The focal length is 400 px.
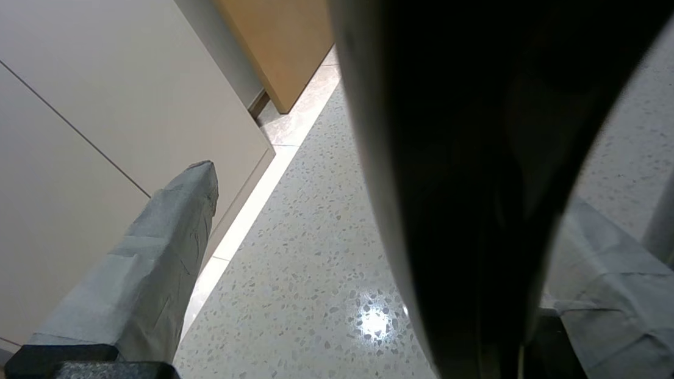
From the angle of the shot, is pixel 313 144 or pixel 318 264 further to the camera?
pixel 313 144

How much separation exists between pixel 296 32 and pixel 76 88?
1018 mm

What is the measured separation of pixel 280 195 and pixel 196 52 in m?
1.041

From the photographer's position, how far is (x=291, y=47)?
172.3 cm

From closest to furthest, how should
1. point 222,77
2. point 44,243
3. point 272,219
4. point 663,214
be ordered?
point 663,214
point 272,219
point 44,243
point 222,77

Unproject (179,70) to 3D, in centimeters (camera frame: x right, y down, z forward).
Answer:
(-47.2, -35.4, 116.1)

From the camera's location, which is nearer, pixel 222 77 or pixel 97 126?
pixel 97 126

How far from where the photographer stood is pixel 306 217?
30.5cm

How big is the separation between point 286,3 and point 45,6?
981 millimetres

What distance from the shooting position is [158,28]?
1.086 m

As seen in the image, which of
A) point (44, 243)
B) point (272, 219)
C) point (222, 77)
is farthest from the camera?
point (222, 77)

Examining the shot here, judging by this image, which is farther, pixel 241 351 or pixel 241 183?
pixel 241 183

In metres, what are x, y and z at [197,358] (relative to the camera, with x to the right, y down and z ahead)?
(-0.097, 0.116, 0.266)

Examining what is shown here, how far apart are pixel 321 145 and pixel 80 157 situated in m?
0.895

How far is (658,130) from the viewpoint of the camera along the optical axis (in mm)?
242

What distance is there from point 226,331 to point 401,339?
0.405 ft

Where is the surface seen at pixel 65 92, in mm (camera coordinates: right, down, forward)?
(-644, -230, 910)

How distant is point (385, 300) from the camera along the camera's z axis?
23.9cm

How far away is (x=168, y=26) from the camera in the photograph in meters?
1.109

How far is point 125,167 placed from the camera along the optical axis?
1.067 metres

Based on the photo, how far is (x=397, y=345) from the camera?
0.221m

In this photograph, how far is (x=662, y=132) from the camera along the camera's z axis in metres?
0.240

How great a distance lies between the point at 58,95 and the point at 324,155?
34.28 inches
